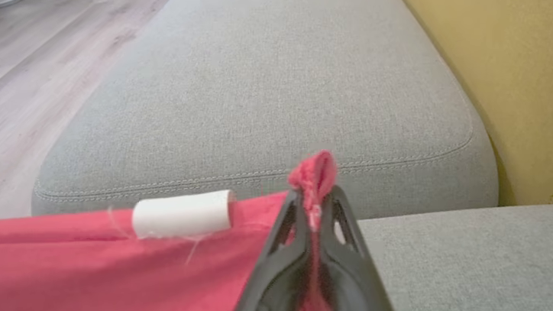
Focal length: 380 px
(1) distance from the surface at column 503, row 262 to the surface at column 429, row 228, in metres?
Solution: 0.057
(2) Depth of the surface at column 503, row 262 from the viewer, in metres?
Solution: 0.238
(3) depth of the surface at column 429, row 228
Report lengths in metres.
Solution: 0.281
